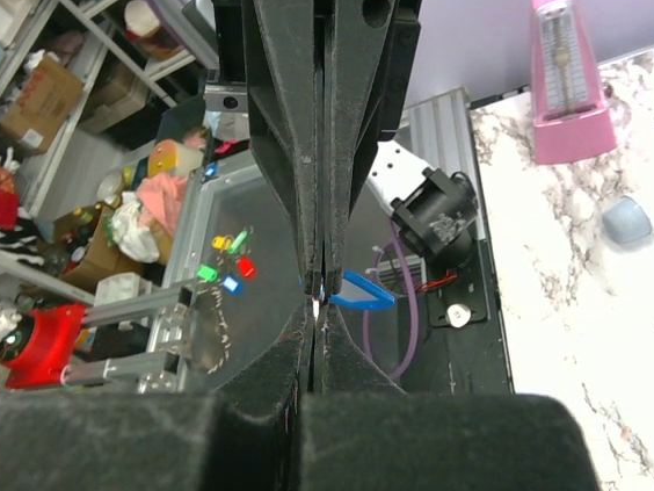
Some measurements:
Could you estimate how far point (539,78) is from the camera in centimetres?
As far as I can tell, point (539,78) is 51.4 cm from the camera.

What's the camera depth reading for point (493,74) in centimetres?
As far as I can tell, point (493,74) is 69.1 cm from the camera.

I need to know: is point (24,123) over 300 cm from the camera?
nope

